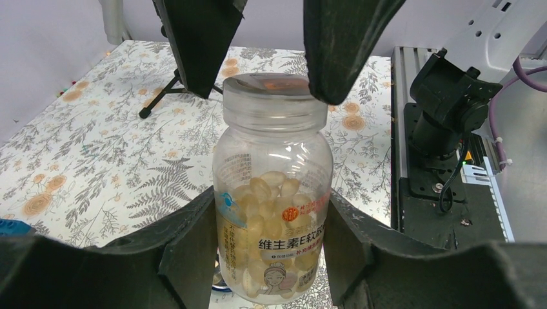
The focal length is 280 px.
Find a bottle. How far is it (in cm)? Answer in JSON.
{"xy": [272, 159], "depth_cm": 9.4}
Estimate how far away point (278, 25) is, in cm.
67.0
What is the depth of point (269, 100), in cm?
8.6
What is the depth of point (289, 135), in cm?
9.2
